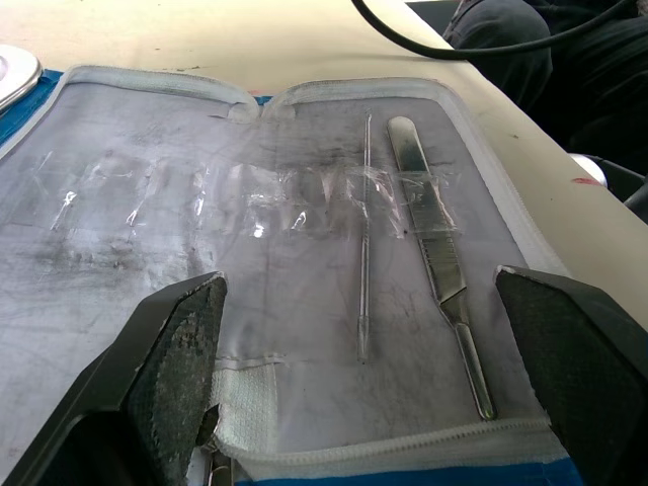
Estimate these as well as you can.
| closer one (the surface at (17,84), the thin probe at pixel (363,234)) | thin probe at pixel (363,234) |
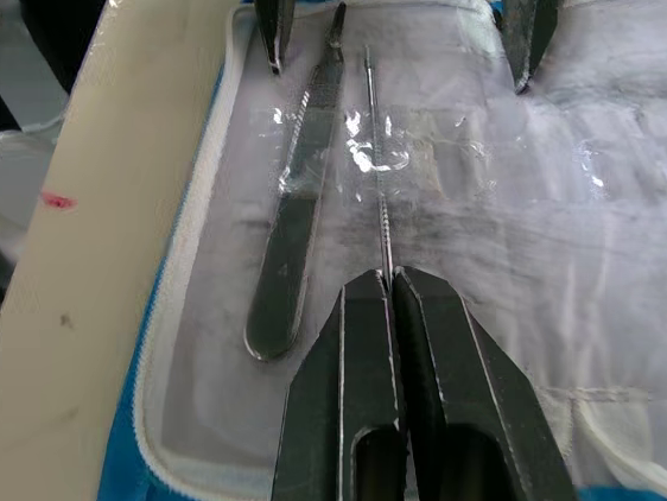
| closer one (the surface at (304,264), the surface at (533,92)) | surface at (304,264) |
